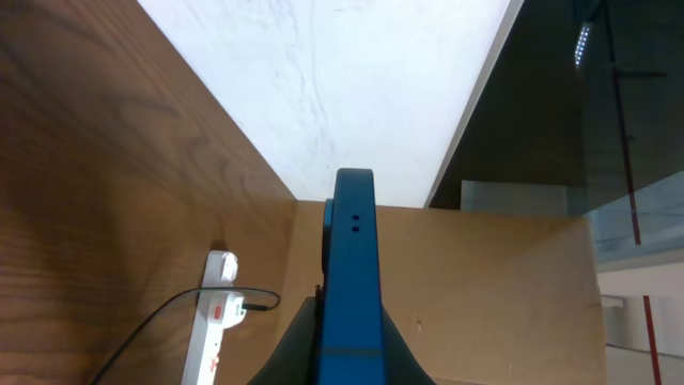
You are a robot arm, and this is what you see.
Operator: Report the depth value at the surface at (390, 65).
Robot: Maybe 39.9 centimeters.
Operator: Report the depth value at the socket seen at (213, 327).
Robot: Maybe 50.4 centimeters.
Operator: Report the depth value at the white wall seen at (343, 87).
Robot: Maybe 44.8 centimeters.
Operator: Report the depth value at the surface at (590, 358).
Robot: Maybe 74.5 centimeters.
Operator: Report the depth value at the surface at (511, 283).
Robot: Maybe 82.5 centimeters.
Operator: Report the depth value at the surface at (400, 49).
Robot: Maybe 37.2 centimeters.
